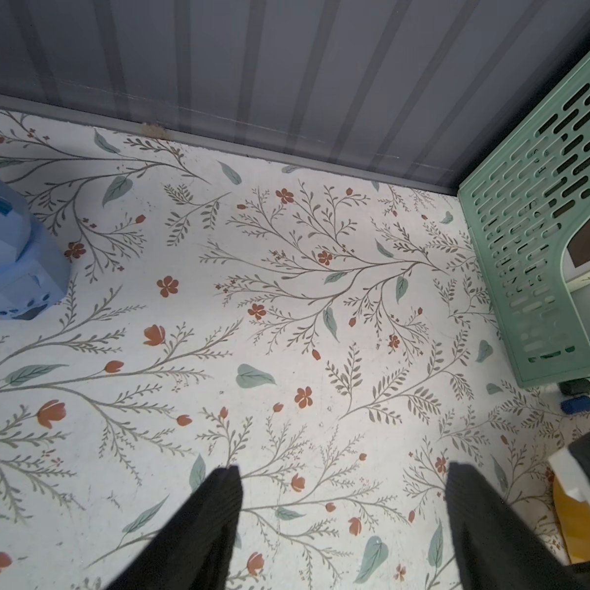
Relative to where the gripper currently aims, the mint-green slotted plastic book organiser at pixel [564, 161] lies 22.1 centimetres to the right and 5.1 centimetres up.
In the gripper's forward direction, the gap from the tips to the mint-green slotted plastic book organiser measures 28.1 centimetres.
